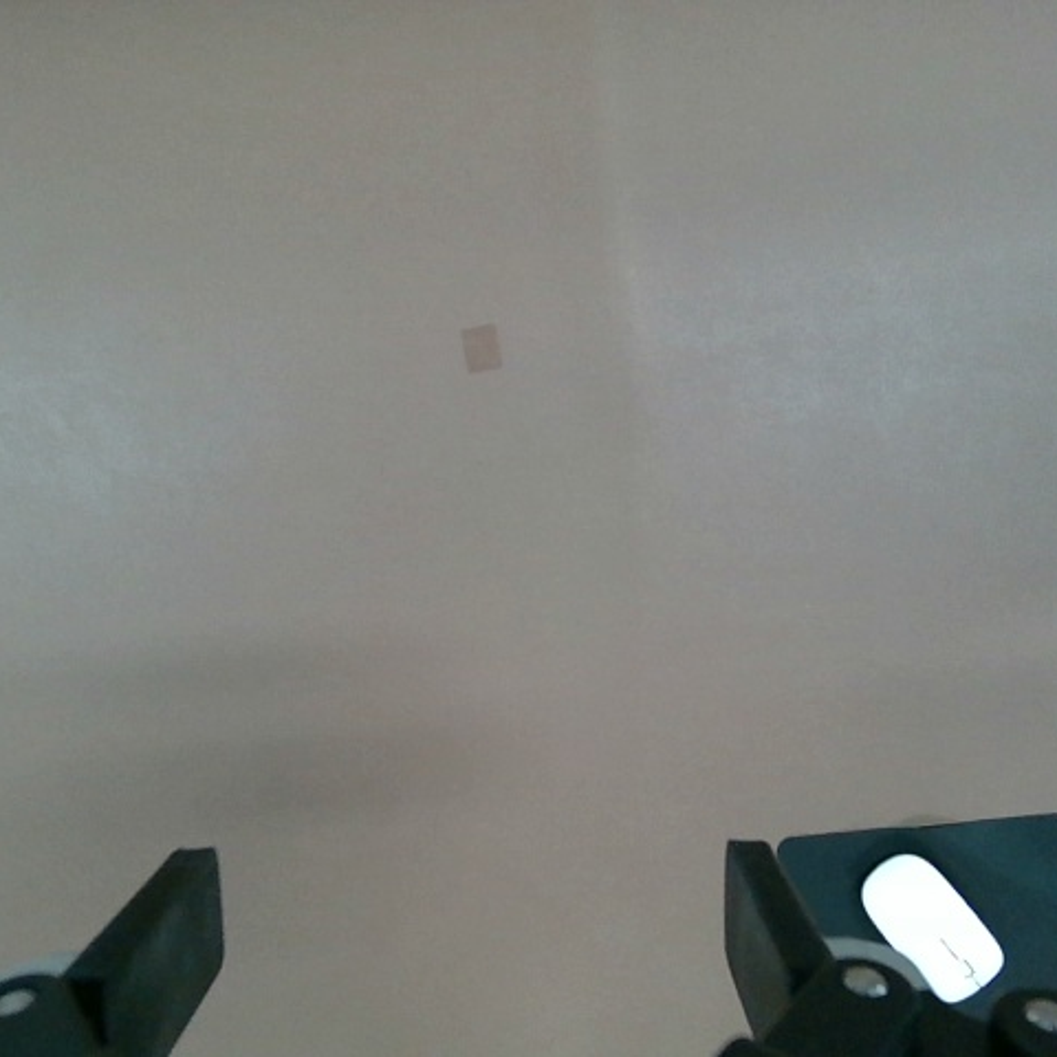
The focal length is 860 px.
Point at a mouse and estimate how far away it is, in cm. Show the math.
Pixel: (932, 925)
Edges: (878, 864), (981, 988)
Size in pixels = sqrt((981 - 878)^2 + (988 - 864)^2) = 161 px
True size: about 11.2 cm
Distance from the camera = focal length * true size / size in pixels = 860 * 11.2 / 161 = 59.8 cm
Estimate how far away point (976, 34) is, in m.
0.552
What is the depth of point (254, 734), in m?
0.593
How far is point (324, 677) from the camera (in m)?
0.589
